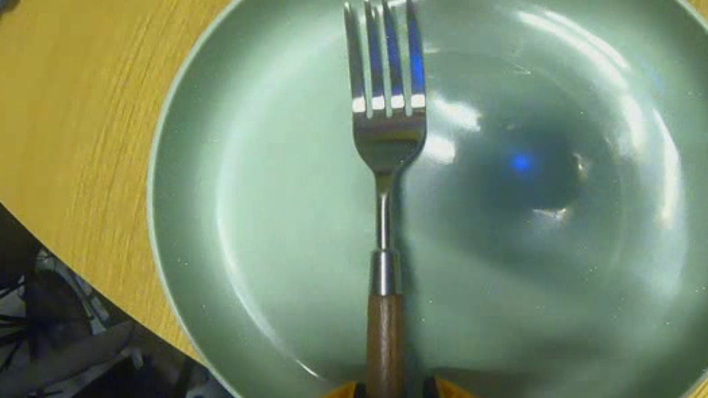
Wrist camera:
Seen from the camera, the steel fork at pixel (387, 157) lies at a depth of 142 millimeters.
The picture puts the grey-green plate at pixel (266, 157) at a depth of 154 millimeters.
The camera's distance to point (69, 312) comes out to 1109 millimeters.
